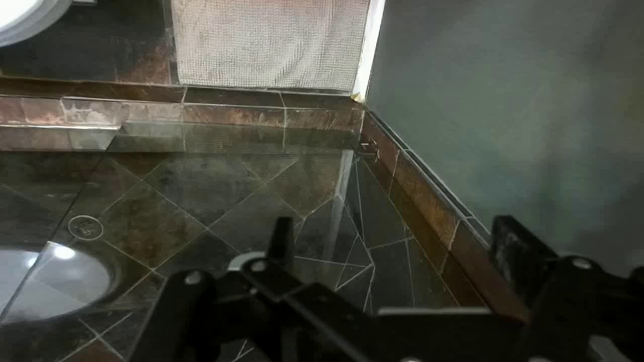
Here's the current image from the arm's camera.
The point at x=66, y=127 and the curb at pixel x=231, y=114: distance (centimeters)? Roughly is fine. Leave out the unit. 45
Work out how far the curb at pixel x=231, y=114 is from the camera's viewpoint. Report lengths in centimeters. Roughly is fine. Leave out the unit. 112
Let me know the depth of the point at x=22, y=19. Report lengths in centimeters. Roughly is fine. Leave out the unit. 71
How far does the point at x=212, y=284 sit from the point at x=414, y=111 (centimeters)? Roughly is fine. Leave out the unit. 90
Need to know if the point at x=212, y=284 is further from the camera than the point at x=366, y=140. No
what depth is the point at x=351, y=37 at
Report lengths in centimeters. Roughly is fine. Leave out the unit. 122
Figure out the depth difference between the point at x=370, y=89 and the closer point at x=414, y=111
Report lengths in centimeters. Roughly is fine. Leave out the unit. 29
